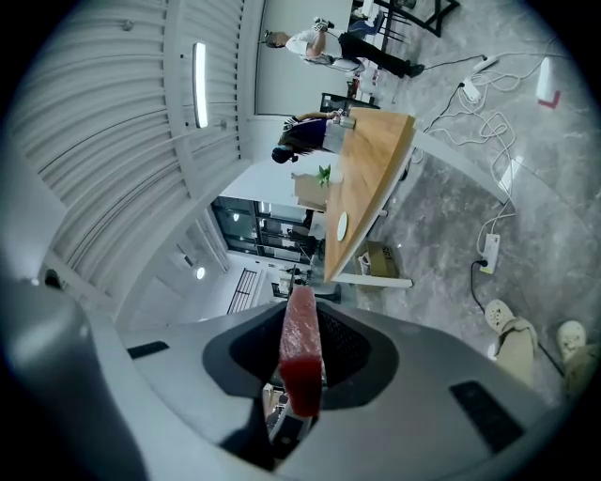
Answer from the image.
Point to a plate, then give the depth in metres. It may not be in the frame, in which case answer "none".
=> (343, 224), 0.74 metres
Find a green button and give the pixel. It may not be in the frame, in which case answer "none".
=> none
What's the z-distance of the spot at (208, 257) from the camera in metres?
=> Depth: 6.30 metres.
Taking depth into account, what's the distance between the spot at (230, 298) and the spot at (425, 189) in metres?
=> 7.94 metres
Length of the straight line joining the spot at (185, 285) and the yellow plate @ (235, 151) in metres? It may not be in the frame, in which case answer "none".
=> none
